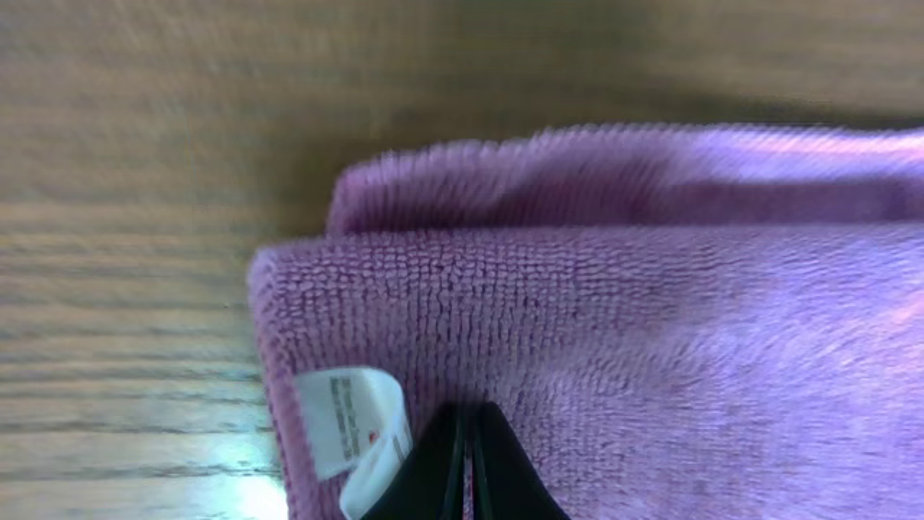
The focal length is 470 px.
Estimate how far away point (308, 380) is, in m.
0.079
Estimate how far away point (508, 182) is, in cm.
8.7
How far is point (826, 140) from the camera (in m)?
0.098
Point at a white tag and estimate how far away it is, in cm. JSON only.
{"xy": [354, 416], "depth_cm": 8.2}
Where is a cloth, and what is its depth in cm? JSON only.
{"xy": [646, 282], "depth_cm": 8.6}
